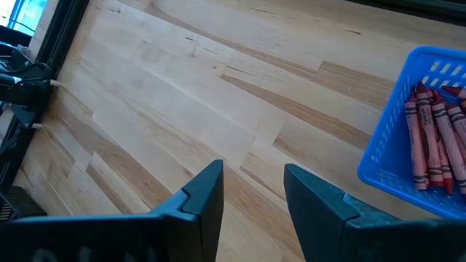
What vertical correction in the tool frame aligns the tool tip with the blue basket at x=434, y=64?
(1) 4.0 cm down
(2) 4.0 cm up
Answer: (2)
Find the left/right offset of the blue basket relative to the tips of the gripper.
(1) 14.5 cm to the right
(2) 14.5 cm to the left
Answer: (1)
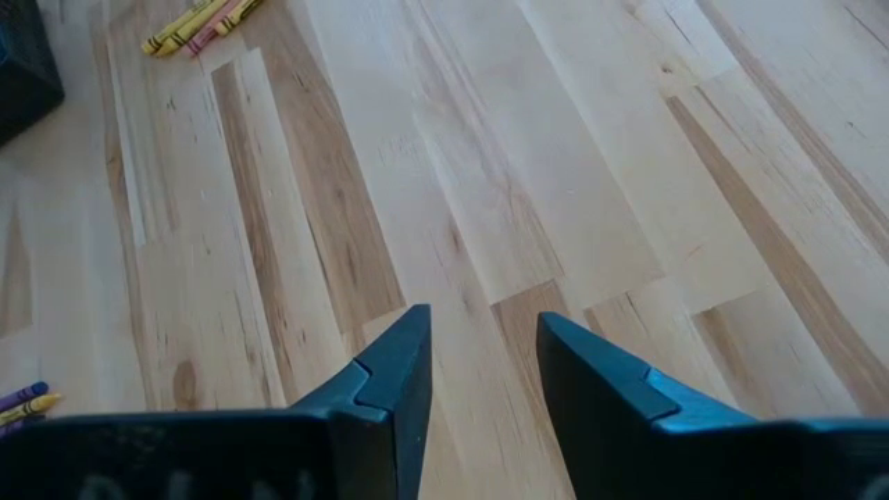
What vertical correction in the tool frame aligns the tool tip with the yellow crayon at x=42, y=403?
(1) 14.6 cm up
(2) 14.6 cm down
Answer: (2)
Find the left/right offset of the yellow crayon at x=42, y=403 relative to the tips of the gripper.
(1) 28.5 cm to the right
(2) 28.5 cm to the left
Answer: (2)
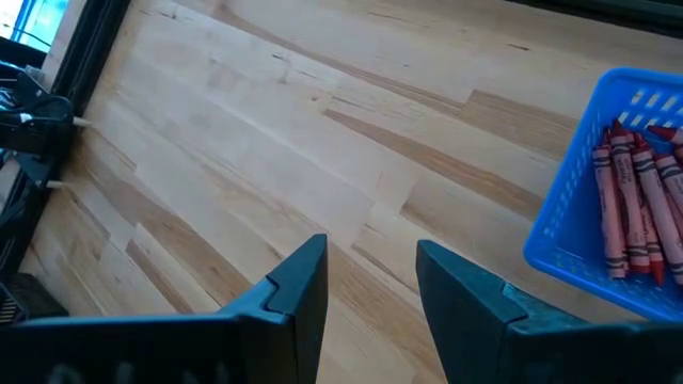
What vertical correction in the tool frame aligns the tool tip with the blue basket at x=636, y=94?
(1) 4.0 cm up
(2) 4.0 cm down
Answer: (1)
Find the left/right offset of the blue basket relative to the tips of the gripper.
(1) 14.5 cm to the right
(2) 14.5 cm to the left
Answer: (1)
